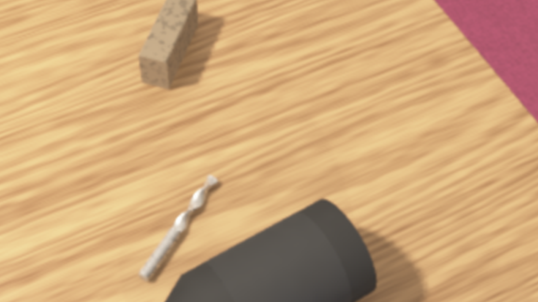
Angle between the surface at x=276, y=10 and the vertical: 90 deg
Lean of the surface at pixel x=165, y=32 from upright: 90 deg
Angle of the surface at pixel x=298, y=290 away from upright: 55 deg
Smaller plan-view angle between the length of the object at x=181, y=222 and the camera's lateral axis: 61 deg
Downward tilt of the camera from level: 58 deg
